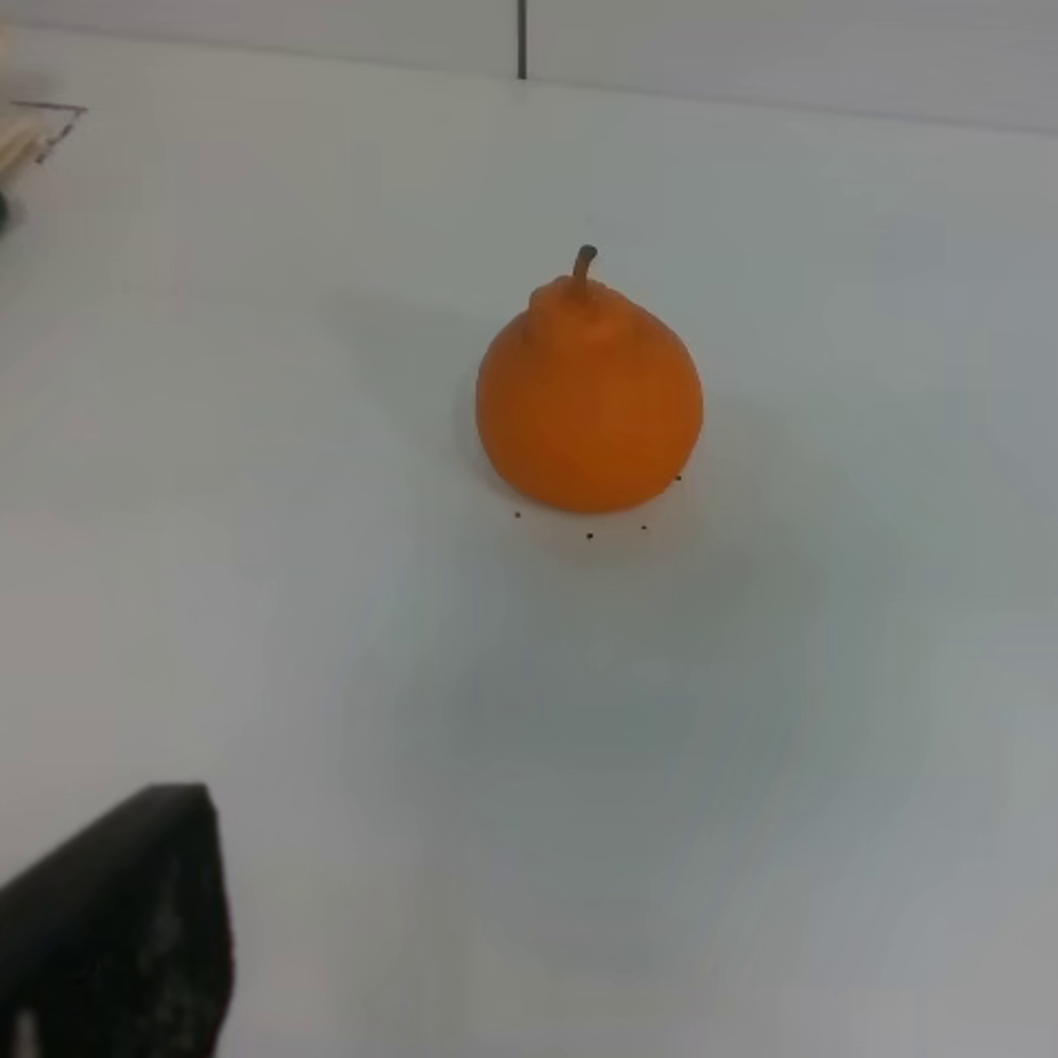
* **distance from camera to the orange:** 460 mm
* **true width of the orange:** 83 mm
